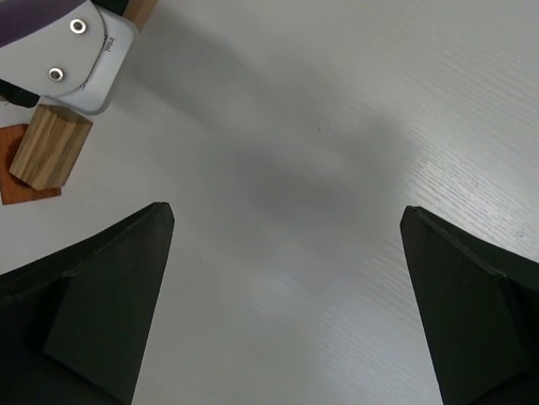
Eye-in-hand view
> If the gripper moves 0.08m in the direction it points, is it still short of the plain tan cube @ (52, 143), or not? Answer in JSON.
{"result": true}
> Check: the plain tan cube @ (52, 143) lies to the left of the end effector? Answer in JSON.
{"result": true}
